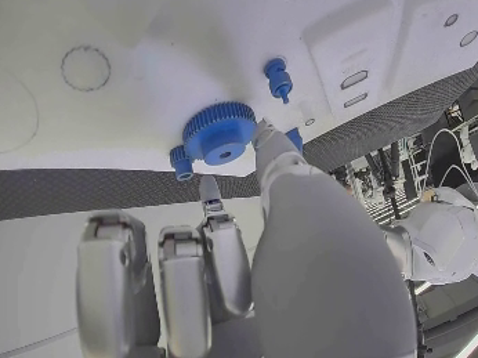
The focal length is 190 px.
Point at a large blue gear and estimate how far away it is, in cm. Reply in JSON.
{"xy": [220, 133], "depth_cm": 12.7}
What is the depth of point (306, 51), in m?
0.097
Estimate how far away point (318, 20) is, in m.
0.076
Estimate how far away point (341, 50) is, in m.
0.097
